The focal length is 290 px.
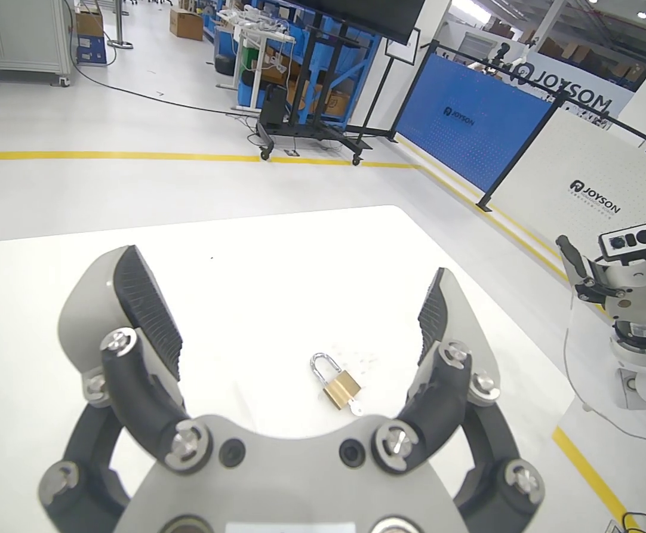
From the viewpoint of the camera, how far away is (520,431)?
0.47m

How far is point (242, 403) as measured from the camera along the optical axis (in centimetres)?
34.2

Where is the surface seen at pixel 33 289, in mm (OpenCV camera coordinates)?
(-377, 32, 326)

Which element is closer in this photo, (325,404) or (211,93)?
(325,404)

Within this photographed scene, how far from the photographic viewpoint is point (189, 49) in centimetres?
412.8

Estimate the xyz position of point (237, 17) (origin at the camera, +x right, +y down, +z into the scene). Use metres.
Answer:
(-0.788, -2.343, 2.445)

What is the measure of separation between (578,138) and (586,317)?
150.7 centimetres

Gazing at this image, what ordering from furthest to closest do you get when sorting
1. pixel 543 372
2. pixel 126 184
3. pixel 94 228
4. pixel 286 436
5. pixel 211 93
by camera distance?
pixel 211 93, pixel 126 184, pixel 94 228, pixel 543 372, pixel 286 436

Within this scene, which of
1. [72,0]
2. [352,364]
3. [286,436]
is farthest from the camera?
[72,0]

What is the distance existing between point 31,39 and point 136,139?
1.29m

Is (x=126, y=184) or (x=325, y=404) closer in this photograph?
(x=325, y=404)

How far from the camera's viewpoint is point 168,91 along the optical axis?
270.9cm

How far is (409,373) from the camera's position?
1.521 feet

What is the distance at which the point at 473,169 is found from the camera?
3201 millimetres

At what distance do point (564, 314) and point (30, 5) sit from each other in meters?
4.69

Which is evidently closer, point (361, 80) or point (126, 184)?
point (126, 184)

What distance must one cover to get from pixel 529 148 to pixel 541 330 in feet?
5.91

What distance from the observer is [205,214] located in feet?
5.24

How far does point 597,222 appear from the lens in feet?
8.01

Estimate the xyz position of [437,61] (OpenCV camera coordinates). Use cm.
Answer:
(130.5, -233.1, 317.3)

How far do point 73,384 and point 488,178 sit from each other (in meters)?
3.65

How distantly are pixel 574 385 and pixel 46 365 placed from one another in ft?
7.53

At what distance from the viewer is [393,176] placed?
2931 millimetres
